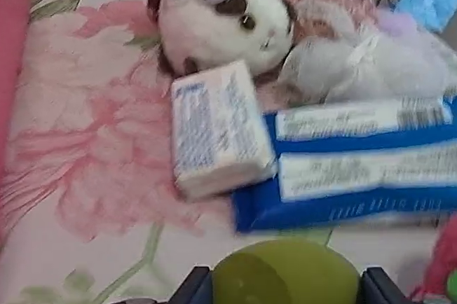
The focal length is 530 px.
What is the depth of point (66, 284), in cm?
18.0
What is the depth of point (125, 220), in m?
0.214
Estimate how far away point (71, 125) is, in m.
0.256
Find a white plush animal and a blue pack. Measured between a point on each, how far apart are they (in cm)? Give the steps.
White plush animal: at (216, 14), depth ≈ 27.8 cm
Blue pack: at (349, 162), depth ≈ 24.1 cm
Offset across the image ≈ 10.4 cm
Depth offset = 27.8 − 24.1 = 3.7 cm
Straight-line distance = √(offset across the image² + depth offset²) = √(10.4² + 3.7²) = 11.0 cm
